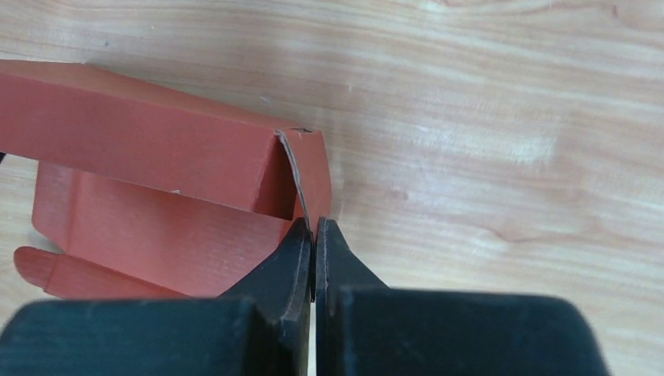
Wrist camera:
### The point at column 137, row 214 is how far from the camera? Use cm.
20.4 centimetres

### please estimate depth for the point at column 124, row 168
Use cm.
11.5 centimetres

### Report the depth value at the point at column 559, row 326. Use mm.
33 millimetres

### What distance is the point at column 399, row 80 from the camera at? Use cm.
18.7 centimetres

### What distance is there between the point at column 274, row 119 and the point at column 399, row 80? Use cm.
6.2 centimetres

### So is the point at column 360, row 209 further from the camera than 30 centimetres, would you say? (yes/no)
No

